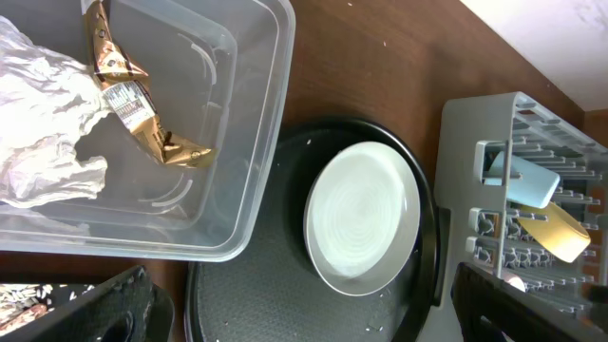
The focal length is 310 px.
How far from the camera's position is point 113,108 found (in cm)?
22.1

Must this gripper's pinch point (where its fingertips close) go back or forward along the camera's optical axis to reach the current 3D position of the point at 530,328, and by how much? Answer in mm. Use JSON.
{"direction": "back", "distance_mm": 31}

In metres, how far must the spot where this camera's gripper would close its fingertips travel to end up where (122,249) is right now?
0.172

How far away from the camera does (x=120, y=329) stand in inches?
3.22

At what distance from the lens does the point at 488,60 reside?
57.3 cm

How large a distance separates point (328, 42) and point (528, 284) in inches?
24.15

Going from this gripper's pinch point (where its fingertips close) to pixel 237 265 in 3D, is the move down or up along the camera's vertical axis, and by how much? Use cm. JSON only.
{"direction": "down", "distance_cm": 6.0}

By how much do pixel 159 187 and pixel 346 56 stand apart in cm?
26.5

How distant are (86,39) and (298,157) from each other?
0.212 metres

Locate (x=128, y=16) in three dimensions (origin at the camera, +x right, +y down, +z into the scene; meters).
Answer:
(-0.143, -0.126, 0.249)

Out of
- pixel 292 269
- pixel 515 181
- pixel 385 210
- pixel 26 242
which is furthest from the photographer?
pixel 515 181

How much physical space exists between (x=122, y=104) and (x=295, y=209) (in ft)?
0.643

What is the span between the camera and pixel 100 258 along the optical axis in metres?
0.246

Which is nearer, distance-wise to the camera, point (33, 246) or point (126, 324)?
point (126, 324)

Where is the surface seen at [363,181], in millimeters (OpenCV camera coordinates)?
(75, 13, 394)

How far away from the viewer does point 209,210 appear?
271 mm

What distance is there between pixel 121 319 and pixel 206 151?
172mm

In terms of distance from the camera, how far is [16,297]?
215 millimetres

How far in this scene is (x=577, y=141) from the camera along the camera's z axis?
22.95 inches

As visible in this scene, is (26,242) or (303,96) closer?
(26,242)

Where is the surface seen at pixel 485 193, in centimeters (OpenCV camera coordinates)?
(25.0, 3.0, 42.3)

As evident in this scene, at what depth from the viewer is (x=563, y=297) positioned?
66.6 centimetres

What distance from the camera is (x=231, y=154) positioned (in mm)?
256

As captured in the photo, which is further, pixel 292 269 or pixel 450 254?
pixel 450 254

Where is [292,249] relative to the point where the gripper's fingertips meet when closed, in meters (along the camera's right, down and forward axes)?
(-0.013, 0.052, 0.246)

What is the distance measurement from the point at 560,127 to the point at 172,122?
609mm

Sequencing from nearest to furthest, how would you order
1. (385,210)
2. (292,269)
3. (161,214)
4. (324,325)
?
1. (161,214)
2. (292,269)
3. (324,325)
4. (385,210)
